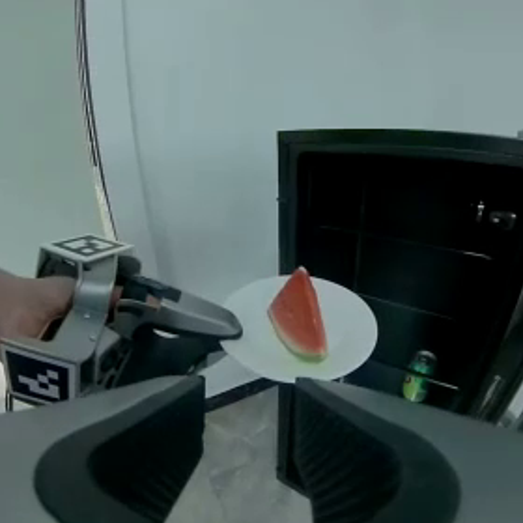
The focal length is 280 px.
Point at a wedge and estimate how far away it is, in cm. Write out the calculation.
Position in the image: (299, 318)
Edge pixels: (285, 282), (311, 361)
Apparent span = sqrt((311 - 285)^2 + (361 - 282)^2) = 83 px
Physical span ≈ 7.1 cm
Distance = focal length * physical span / apparent span = 280 * 7.1 / 83 = 24.0 cm
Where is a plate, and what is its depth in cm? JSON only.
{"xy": [342, 333], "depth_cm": 23.6}
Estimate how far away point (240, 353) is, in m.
0.22
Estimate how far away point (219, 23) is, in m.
0.67
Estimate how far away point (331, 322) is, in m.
0.25
